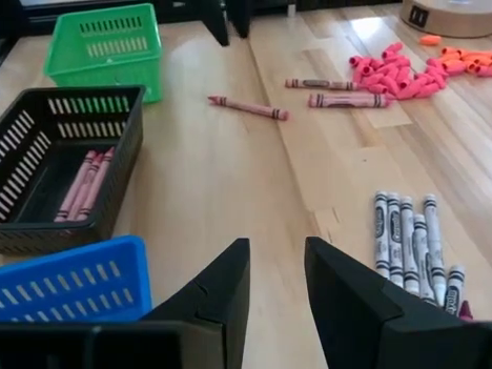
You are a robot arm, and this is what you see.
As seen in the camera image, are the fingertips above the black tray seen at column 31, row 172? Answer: no
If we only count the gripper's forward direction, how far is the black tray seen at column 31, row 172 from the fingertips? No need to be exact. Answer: 0.18 metres
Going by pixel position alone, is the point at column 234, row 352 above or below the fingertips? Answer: below
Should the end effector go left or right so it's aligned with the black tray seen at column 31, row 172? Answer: left
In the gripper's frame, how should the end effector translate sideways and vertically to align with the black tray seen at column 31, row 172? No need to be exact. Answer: 0.20 metres left, 0.03 metres down
